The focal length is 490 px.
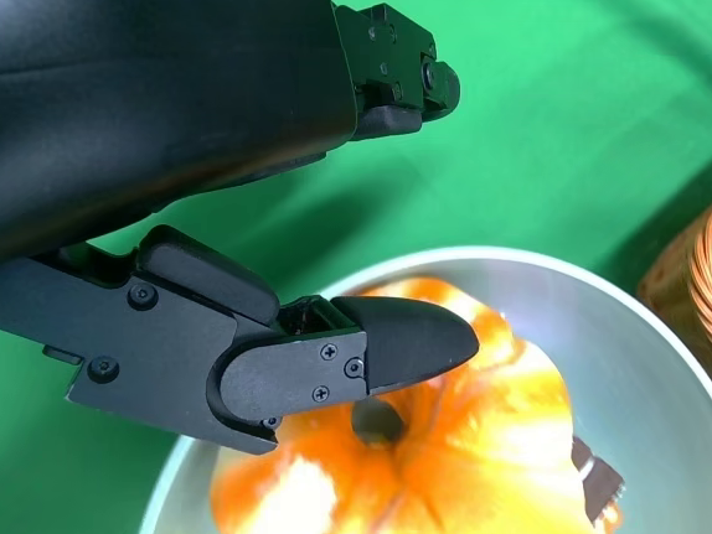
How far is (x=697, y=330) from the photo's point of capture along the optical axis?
0.667ft

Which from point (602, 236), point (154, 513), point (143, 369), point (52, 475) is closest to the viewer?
point (143, 369)

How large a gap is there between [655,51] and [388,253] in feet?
0.68

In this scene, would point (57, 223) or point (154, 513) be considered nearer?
point (57, 223)

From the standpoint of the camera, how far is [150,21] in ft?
0.21

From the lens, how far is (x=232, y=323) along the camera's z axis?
0.322ft

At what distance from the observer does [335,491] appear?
136mm

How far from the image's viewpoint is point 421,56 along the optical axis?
143 millimetres

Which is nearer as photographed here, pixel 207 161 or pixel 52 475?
pixel 207 161

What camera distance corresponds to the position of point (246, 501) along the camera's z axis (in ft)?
0.44

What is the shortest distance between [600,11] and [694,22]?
0.07m

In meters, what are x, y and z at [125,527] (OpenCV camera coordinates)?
(-0.098, 0.111, 0.206)

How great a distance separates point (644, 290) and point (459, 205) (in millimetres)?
108

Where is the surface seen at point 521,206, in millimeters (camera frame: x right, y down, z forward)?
(88, -32, 257)

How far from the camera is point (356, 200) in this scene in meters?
0.24

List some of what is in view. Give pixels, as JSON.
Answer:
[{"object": "bowl", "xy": [658, 359]}]

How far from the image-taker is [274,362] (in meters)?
0.10

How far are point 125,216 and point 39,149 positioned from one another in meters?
0.02
